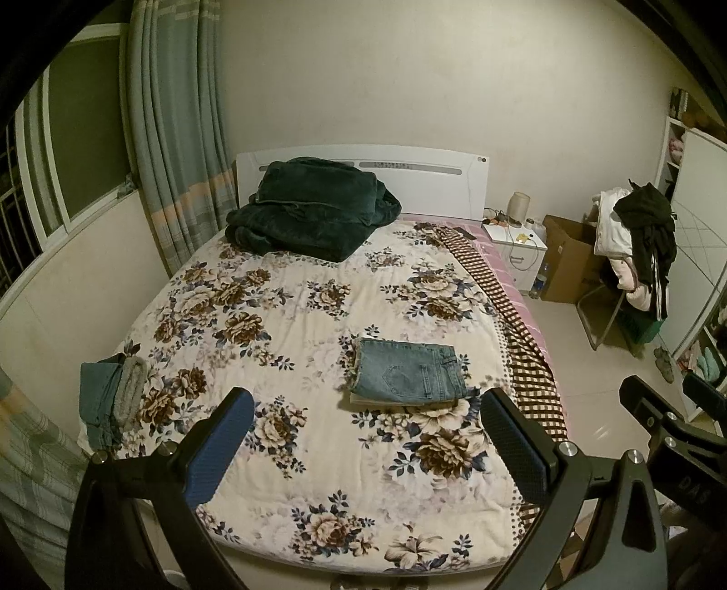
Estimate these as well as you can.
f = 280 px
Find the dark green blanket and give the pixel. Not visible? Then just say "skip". (309,209)
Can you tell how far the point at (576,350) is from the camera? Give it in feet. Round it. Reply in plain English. The depth is 5 feet.
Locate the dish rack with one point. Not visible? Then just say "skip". skip
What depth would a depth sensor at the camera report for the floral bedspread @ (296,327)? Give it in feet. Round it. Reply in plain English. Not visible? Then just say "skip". Close to 4 feet.
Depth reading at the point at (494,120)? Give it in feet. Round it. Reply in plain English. That's 5 feet.
